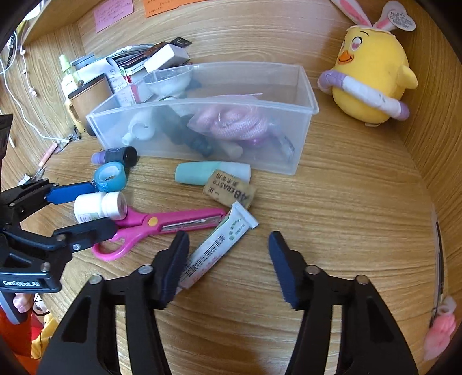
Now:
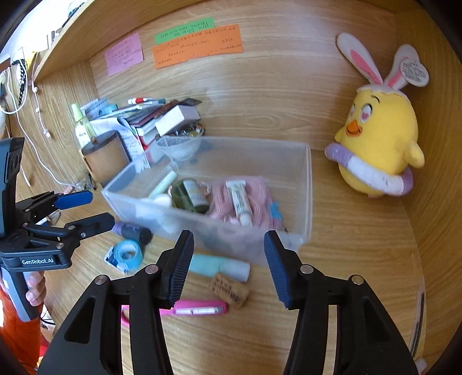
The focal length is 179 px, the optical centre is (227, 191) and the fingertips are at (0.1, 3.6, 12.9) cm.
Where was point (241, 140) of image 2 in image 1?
[235, 64]
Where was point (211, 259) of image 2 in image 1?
[205, 164]
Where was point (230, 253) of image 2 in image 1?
[226, 157]
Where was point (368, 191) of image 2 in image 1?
[365, 116]
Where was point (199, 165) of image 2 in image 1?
[190, 96]
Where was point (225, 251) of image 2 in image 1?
[220, 156]
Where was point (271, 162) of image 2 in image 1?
[265, 83]
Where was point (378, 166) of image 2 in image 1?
[373, 86]
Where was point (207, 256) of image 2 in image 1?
[200, 162]
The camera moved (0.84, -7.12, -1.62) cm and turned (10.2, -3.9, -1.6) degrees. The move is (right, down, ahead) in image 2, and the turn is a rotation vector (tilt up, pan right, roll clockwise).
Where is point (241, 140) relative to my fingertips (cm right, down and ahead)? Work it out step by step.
Same point in image 1: (235, 64)
Lens distortion: too large to triangulate
Estimated depth: about 25.9 cm
Right of the camera: about 2.1 cm
Down from the camera: about -7.6 cm
Offset = (right, down, depth) - fingertips = (2.1, -7.6, 25.9) - (0.1, 3.6, 12.9) = (2.0, -11.2, 13.0) cm
Between the fingers? no
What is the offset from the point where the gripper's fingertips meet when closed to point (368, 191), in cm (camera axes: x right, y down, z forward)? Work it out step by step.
Same point in image 1: (365, 116)
Lens distortion: too large to triangulate
Estimated depth: about 20.3 cm
Right of the camera: about 20.7 cm
Down from the camera: about 0.0 cm
Offset = (right, down, depth) - fingertips = (20.7, 0.0, 20.3) - (0.1, 3.6, 12.9) = (20.6, -3.6, 7.4) cm
Between the fingers? no
